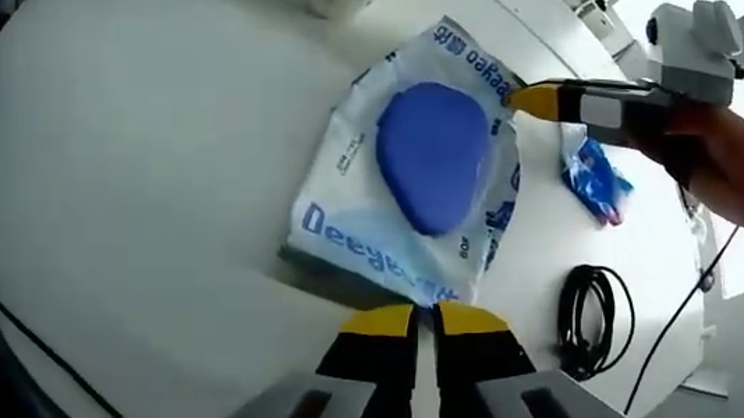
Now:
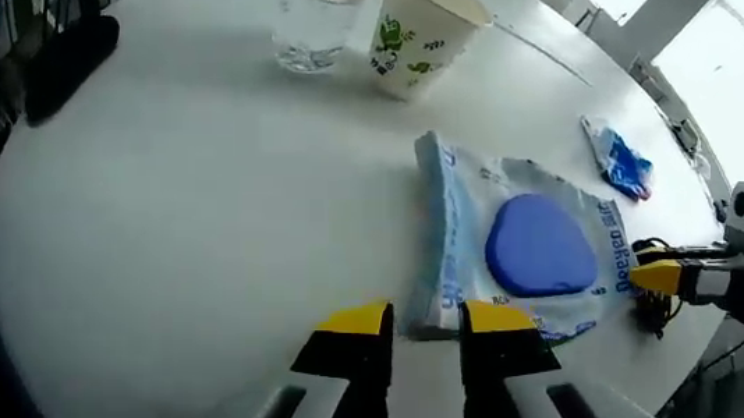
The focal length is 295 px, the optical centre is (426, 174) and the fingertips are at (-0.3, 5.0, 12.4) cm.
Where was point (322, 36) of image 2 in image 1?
out of view
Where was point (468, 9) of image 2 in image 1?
out of view
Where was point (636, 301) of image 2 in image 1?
[556, 333]
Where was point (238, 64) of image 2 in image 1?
out of view
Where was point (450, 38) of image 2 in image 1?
out of view
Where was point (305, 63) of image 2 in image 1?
out of view
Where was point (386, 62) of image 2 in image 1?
out of view
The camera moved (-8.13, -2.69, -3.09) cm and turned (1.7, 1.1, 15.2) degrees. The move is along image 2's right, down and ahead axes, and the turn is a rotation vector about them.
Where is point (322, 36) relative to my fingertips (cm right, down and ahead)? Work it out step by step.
Same point in image 1: out of view, so can't triangulate
Depth: about 16.0 cm
Right of the camera: about -6.5 cm
Down from the camera: about -8.5 cm
Offset = (right, down, depth) - fingertips = (-6.5, -8.5, 16.0) - (-0.3, 5.0, 12.4) = (-6.2, -13.5, 3.6) cm
If I closed now, would that point be between the fingertips? no
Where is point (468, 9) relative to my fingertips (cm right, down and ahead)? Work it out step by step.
Same point in image 1: out of view, so can't triangulate
Depth: about 18.0 cm
Right of the camera: about 2.9 cm
Down from the camera: about -11.5 cm
Offset = (right, down, depth) - fingertips = (2.9, -11.5, 18.0) - (-0.3, 5.0, 12.4) = (3.2, -16.5, 5.6) cm
If I closed now, would that point be between the fingertips? no
